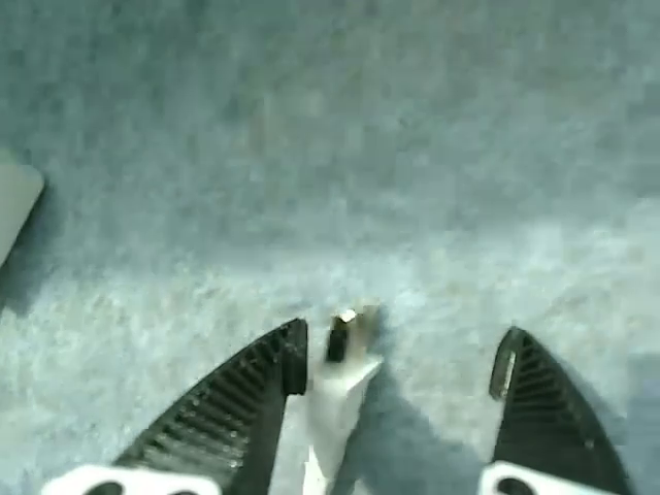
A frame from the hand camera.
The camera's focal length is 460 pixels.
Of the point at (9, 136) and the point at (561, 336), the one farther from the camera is the point at (9, 136).
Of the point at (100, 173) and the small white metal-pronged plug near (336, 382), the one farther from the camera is the point at (100, 173).
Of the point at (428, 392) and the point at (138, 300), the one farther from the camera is the point at (138, 300).
